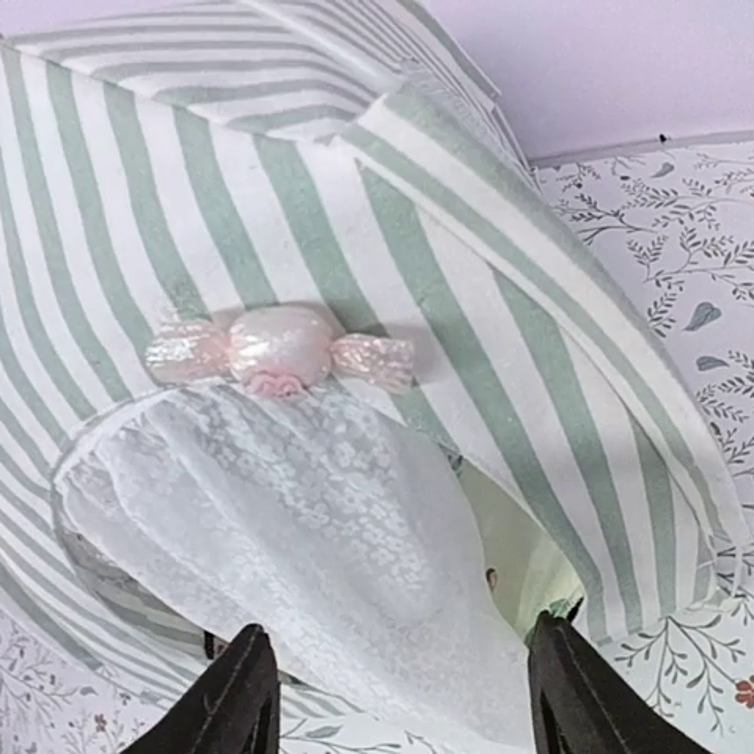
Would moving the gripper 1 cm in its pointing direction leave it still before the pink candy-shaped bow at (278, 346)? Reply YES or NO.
YES.
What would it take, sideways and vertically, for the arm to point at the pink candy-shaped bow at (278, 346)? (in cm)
2.4 left, 5.0 up
